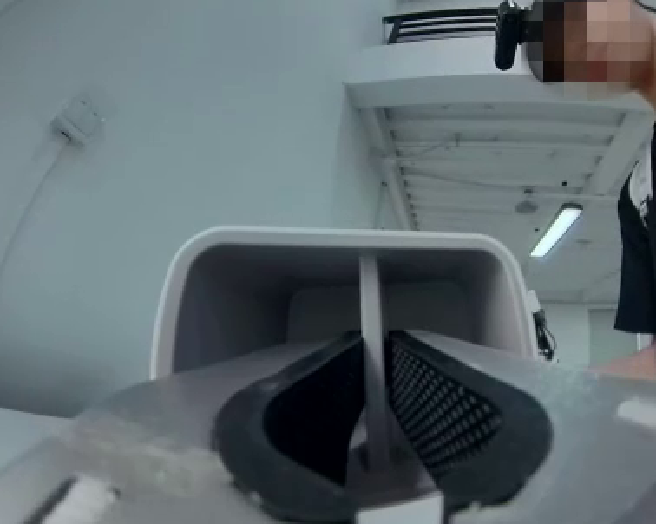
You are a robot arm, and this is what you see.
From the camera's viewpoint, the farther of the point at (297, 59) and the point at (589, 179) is the point at (589, 179).
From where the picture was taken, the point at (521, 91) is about 3.2 ft away.
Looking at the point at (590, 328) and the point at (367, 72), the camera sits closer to the point at (367, 72).
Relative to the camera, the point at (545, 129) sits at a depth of 4.3 ft.
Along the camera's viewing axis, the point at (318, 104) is 3.7 ft out.
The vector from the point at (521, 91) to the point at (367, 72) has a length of 3.0 ft.
